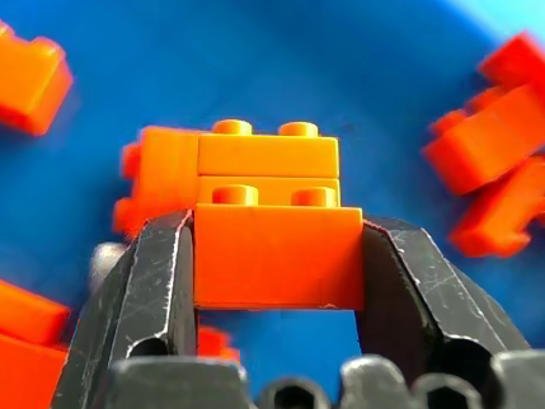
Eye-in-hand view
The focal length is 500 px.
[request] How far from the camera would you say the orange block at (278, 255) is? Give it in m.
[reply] 0.094 meters
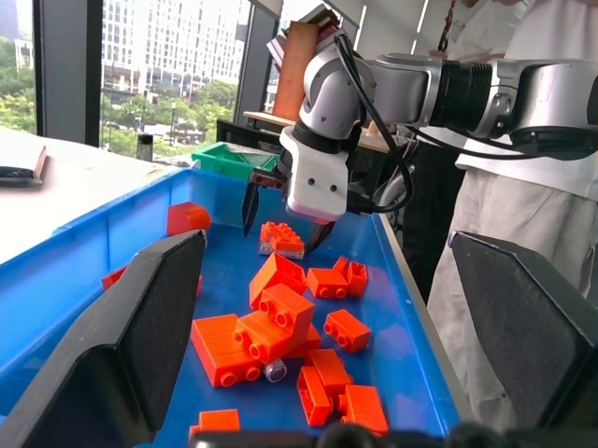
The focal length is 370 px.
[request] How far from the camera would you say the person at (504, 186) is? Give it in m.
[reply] 0.829 meters
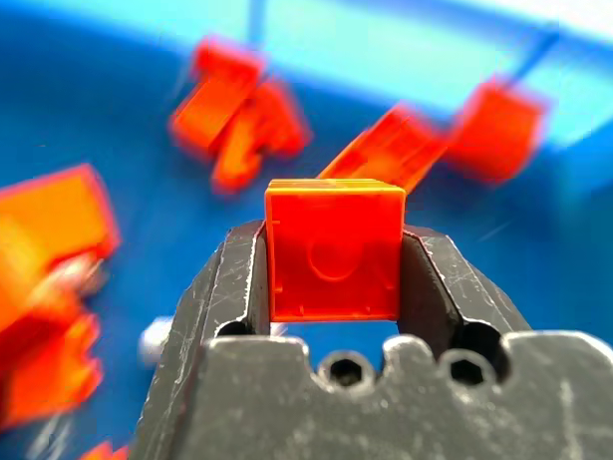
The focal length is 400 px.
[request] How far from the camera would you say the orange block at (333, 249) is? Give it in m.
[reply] 0.090 meters
